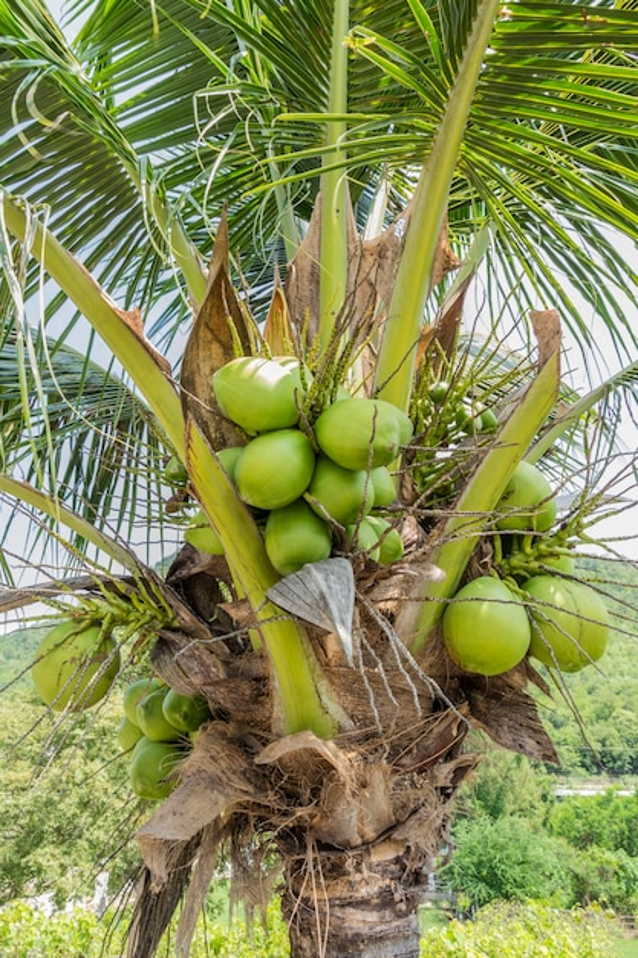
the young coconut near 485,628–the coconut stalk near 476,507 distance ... 1.0 feet
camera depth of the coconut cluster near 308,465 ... 7.1 feet
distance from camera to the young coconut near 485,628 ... 7.8 feet
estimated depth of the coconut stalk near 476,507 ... 8.3 feet
